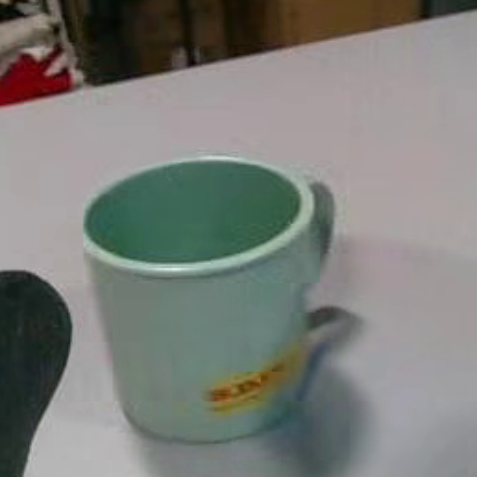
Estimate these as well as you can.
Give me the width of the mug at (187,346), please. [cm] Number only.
6.8

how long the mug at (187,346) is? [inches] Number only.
4.1

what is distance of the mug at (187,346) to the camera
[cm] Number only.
24.1

